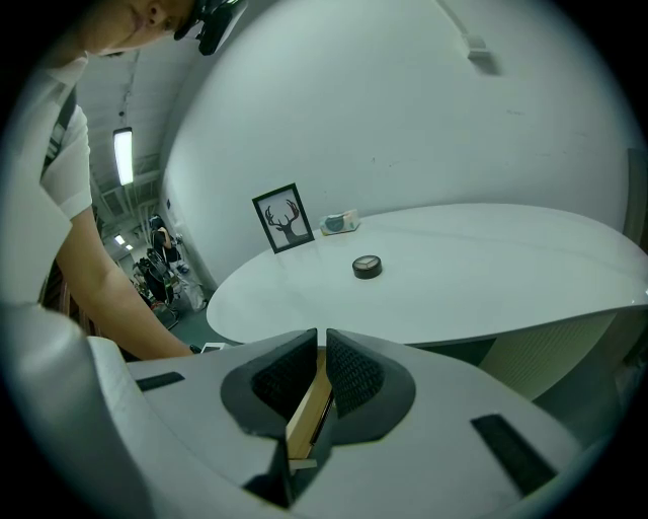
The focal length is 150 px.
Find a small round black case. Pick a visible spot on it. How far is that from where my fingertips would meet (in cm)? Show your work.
Where the fingertips would meet: at (314, 330), depth ≈ 10.7 cm
Small round black case: at (367, 267), depth ≈ 24.1 cm
Forward = object depth − fingertip depth = 24.1 − 10.7 = 13.4 cm
Right of the fingertips ≈ 7.7 cm
Down from the fingertips ≈ -3.9 cm
Total distance = √(forward² + right² + down²) = √(13.4² + 7.7² + (-3.9)²) = 15.9 cm
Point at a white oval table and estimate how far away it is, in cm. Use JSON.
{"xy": [456, 275], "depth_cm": 17.4}
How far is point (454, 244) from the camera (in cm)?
23.5
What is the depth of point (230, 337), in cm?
20.6
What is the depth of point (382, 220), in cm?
49.7
